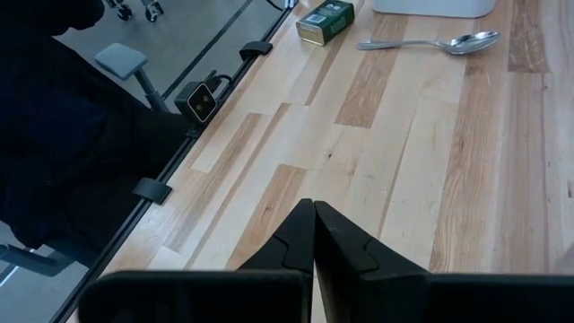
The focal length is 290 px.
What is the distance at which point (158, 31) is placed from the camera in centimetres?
303.3

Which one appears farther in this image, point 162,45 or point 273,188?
point 162,45

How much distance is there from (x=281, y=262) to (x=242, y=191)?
0.938 ft

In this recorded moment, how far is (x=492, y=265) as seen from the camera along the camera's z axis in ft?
0.76

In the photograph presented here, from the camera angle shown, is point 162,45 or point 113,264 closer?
point 113,264

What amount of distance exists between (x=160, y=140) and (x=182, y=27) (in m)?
2.74

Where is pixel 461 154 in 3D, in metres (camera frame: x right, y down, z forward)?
(0.177, -0.008, 0.294)

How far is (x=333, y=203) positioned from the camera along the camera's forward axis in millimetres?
302

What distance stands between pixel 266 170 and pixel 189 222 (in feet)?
0.35

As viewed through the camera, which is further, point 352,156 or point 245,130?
point 245,130

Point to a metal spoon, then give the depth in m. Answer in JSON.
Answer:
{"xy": [430, 42], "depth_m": 0.404}

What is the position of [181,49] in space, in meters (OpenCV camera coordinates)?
(-0.958, -1.027, 2.636)

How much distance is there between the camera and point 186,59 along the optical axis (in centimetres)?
249.0

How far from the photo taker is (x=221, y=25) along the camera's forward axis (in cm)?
271.8

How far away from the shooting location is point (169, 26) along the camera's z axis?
9.942 feet

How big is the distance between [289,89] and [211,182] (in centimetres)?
17.9

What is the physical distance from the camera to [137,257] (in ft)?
1.07

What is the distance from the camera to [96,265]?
335mm
